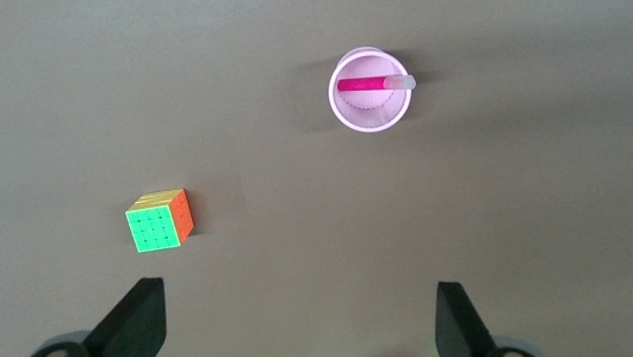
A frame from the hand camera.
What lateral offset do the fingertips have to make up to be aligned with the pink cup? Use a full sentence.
The side offset from the fingertips to the pink cup works out to 0.058 m to the right.
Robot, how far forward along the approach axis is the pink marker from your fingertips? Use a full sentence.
Along the tool axis, the pink marker sits beyond the tool tip by 0.358 m.
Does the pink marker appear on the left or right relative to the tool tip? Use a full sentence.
With respect to the fingers, the pink marker is located on the right.
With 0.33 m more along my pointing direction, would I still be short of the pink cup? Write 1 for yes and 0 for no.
1
